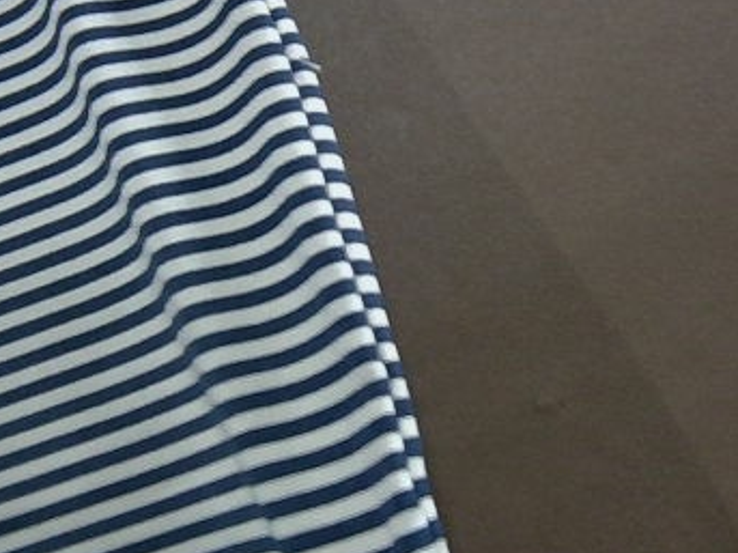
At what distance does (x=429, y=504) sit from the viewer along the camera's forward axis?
0.163 metres

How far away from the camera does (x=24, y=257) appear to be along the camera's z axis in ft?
0.673

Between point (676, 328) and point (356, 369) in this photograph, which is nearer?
point (356, 369)

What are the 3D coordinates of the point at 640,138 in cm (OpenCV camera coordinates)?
(5.5, -2.8, 20.0)

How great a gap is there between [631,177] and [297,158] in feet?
0.222

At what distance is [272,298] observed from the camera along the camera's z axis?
7.15 inches

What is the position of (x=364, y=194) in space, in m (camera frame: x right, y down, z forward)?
(-0.001, -0.017, 0.206)

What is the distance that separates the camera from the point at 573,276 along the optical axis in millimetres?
197

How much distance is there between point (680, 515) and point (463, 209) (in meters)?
0.071

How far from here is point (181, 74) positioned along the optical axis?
0.652 feet

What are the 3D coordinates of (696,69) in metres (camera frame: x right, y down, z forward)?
(0.067, -0.042, 0.201)

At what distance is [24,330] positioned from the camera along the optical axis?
20.1cm

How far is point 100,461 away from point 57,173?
0.061 m

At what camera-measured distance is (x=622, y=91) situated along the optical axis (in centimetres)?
20.2

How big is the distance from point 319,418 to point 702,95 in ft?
0.332

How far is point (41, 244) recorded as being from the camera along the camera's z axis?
205mm

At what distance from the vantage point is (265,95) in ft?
0.622

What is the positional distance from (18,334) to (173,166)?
4.7 centimetres

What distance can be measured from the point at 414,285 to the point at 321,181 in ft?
0.108

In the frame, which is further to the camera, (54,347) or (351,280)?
(54,347)

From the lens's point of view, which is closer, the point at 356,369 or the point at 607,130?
the point at 356,369
